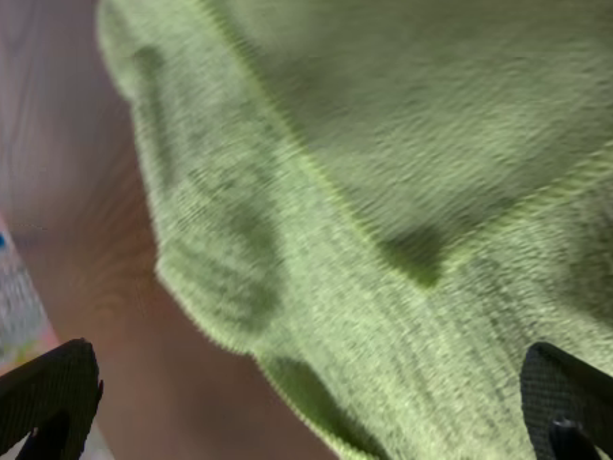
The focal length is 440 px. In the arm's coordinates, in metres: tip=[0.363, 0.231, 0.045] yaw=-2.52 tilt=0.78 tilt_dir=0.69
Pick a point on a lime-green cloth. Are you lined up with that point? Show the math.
Lime-green cloth: pixel (439, 140)
Where the gripper would land if it went straight down: (426, 280)
Gap right in the image ~ -0.004 m
Gap up in the image ~ 0.040 m
Image right, in the arm's axes = (cos(yaw), sin(yaw)) = (cos(-2.52), sin(-2.52)) = (-0.813, -0.582)
Image up, in the arm's axes = (-sin(yaw), cos(yaw)) = (0.582, -0.813)
Move = gap right * image right + gap up * image up = -0.004 * (-0.813, -0.582) + 0.040 * (0.582, -0.813) = (0.027, -0.030) m
Goal = tip + move = (0.363, 0.231) + (0.027, -0.030) = (0.390, 0.201) m
Distance to move = sqrt(0.027**2 + (-0.030)**2) = 0.040 m
Lined up (within 0.02 m)? 0.040 >= 0.02, so no
